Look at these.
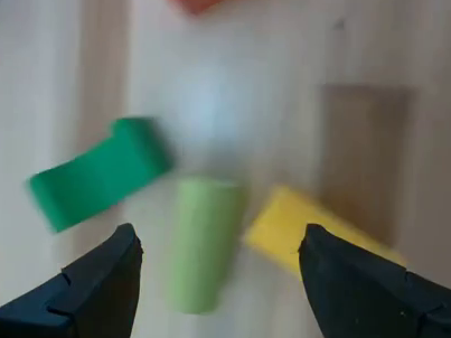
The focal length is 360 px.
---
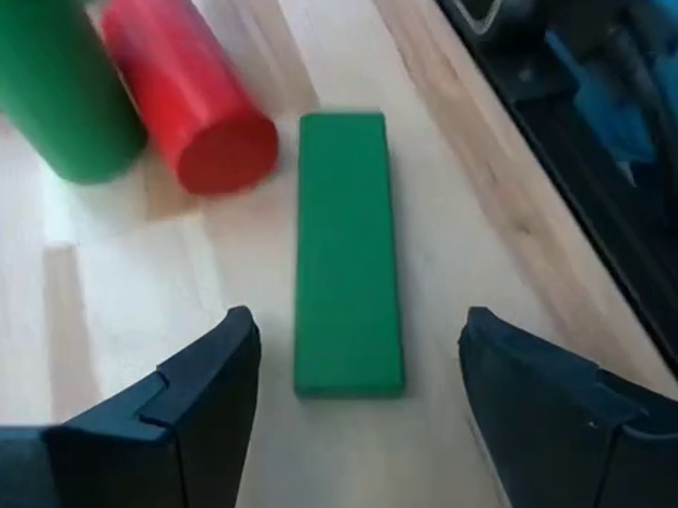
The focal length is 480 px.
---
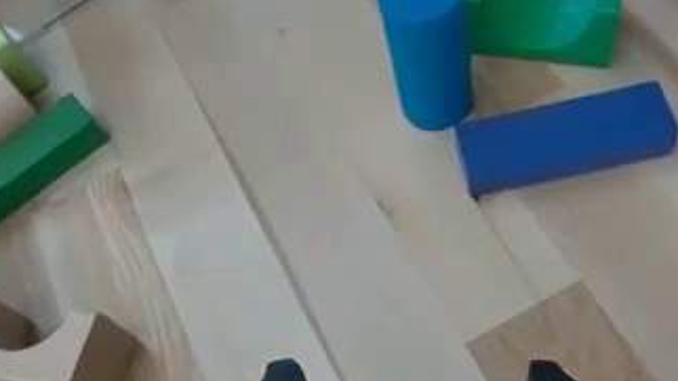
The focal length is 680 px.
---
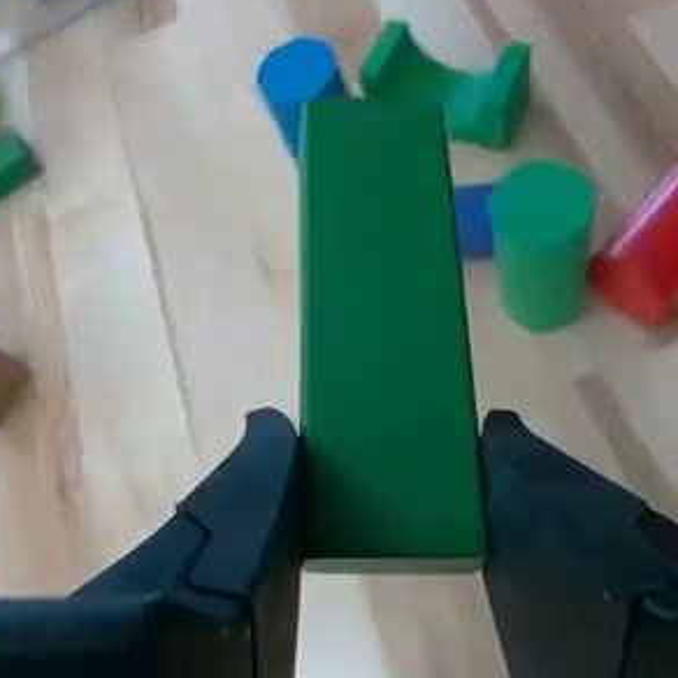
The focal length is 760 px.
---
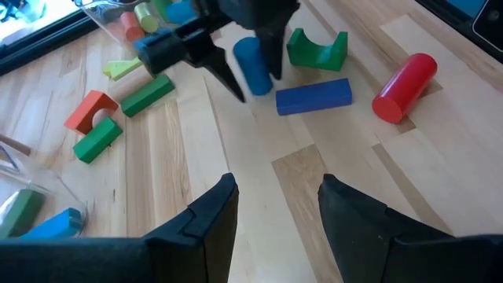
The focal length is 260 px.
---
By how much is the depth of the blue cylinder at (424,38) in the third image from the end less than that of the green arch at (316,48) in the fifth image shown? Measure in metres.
0.065 m.
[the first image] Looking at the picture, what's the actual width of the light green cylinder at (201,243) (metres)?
~0.027 m.
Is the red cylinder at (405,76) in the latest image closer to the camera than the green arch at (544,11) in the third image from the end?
Yes.
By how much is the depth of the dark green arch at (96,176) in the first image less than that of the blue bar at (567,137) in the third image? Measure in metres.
0.073 m.
